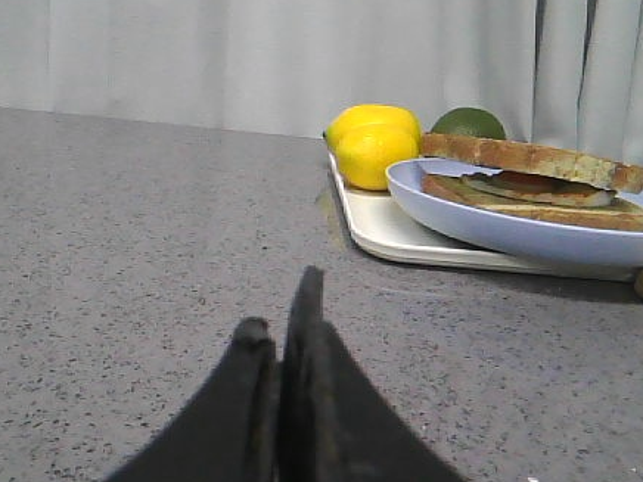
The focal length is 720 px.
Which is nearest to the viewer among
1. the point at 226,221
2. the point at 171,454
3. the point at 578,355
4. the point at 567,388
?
the point at 171,454

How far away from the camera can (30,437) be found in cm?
26.2

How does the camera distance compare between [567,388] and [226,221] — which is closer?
[567,388]

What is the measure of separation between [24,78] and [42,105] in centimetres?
3.2

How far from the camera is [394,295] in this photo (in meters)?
0.418

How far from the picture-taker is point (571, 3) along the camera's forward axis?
2.472ft

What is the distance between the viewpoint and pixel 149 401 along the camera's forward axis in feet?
0.958

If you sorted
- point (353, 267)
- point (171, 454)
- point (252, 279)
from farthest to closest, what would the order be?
point (353, 267) → point (252, 279) → point (171, 454)

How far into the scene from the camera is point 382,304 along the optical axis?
405 mm

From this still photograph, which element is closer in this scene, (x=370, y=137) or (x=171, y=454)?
(x=171, y=454)

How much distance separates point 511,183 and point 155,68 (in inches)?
16.18

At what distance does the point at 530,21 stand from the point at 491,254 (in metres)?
0.391

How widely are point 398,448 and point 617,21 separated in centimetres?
79.9

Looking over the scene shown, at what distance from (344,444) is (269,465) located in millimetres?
13

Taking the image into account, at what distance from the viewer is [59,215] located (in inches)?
18.63

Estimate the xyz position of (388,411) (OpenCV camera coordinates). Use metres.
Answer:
(0.008, 0.020, 0.087)

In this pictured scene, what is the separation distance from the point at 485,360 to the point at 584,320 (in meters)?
0.090

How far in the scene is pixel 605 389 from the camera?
1.133 ft

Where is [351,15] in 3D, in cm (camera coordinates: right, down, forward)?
(3.1, -23.4, 74.4)

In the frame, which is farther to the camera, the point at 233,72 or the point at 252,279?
the point at 233,72

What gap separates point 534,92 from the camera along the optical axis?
31.14 inches

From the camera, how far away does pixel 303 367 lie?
0.338ft

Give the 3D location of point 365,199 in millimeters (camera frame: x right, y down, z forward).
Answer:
(35, -33, 579)
